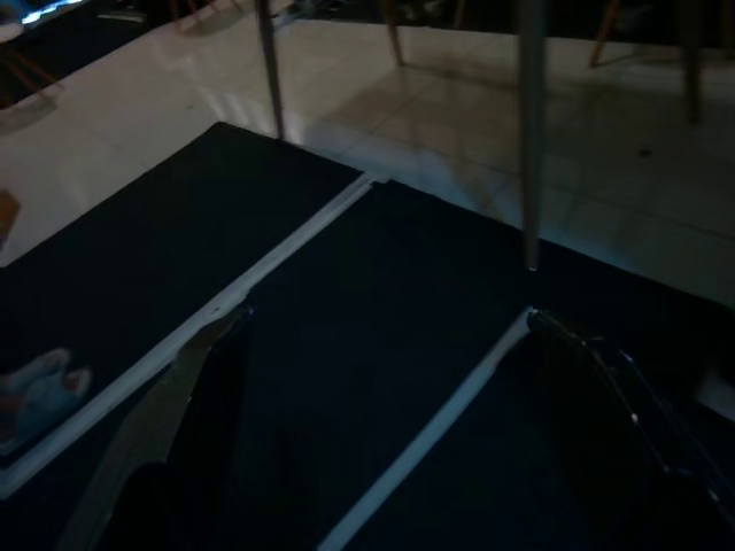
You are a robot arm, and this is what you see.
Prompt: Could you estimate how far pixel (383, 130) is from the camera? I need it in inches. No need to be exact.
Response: 49 in.

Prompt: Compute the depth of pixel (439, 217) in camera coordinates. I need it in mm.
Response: 935 mm.

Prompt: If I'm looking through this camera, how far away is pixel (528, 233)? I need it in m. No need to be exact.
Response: 0.77 m.

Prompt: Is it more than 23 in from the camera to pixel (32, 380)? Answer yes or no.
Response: Yes.

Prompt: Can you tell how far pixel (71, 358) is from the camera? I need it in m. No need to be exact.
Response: 0.97 m.

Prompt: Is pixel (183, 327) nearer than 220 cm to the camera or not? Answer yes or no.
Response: Yes.

